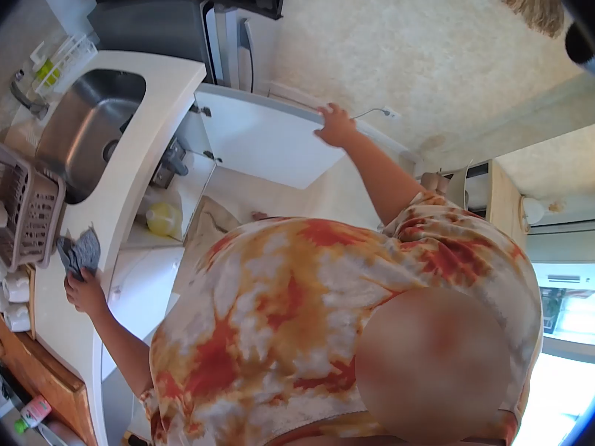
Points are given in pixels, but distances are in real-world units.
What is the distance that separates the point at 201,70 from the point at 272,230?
49.5cm

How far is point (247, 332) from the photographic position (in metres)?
0.166

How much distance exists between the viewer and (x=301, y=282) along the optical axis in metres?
0.165

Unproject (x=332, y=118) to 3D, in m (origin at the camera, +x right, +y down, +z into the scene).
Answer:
(0.079, -0.230, 0.464)

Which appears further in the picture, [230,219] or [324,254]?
[230,219]

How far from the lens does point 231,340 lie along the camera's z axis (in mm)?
168

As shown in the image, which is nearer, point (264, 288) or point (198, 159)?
point (264, 288)

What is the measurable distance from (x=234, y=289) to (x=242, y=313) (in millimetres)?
24

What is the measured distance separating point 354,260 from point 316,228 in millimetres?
52

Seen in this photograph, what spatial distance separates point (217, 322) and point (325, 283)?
102mm

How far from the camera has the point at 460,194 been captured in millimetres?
797

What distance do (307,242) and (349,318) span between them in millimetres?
78

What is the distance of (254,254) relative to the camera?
19.7cm

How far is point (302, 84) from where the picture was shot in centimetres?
125.3

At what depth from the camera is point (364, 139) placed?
0.416 metres

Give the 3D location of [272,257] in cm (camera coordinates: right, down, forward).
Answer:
(-2.1, 2.9, 18.9)

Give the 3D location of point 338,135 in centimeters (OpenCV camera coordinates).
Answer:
(8.5, -18.1, 44.5)

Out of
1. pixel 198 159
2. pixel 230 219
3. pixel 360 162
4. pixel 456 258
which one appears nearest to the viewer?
pixel 456 258

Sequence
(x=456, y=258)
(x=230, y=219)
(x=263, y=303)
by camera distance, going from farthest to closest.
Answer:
(x=230, y=219) > (x=263, y=303) > (x=456, y=258)

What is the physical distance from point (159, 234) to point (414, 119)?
154.9cm

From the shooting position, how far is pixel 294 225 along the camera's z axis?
0.718ft

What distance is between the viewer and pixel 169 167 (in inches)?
38.99

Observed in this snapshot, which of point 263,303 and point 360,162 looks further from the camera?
point 360,162
